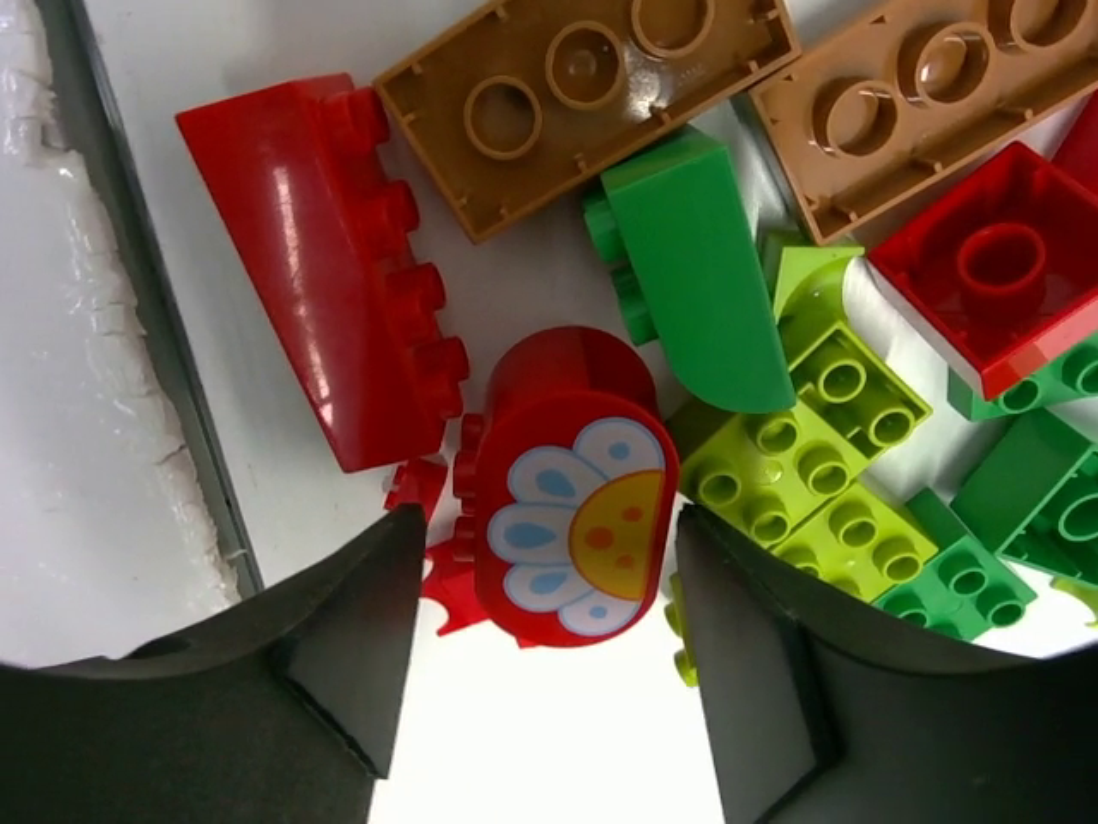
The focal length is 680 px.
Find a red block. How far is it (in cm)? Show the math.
Position in the image: (318, 222)
Opposite edges: (267, 90), (437, 450)
Size in pixels = √((437 − 267)² + (450 − 90)²) = 398 px
True size ≈ 6.2 cm
Depth = focal length × true size / size in pixels = 680 × 6.2 / 398 = 10.6 cm
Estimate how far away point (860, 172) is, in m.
0.12
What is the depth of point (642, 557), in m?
0.14
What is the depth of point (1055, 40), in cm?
11.3
